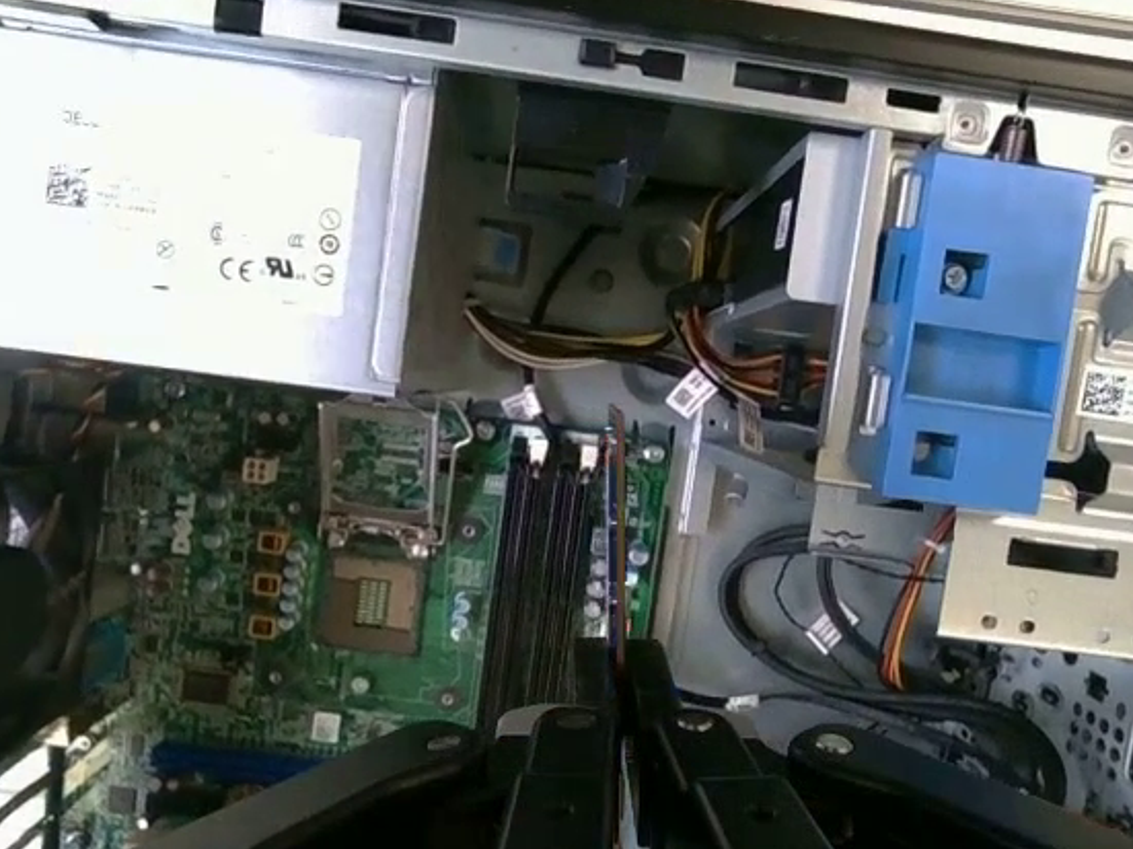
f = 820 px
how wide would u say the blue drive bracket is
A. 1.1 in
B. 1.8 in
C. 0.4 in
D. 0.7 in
B.
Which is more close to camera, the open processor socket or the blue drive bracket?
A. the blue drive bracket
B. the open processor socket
A.
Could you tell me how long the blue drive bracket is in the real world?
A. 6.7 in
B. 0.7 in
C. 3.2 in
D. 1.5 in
C.
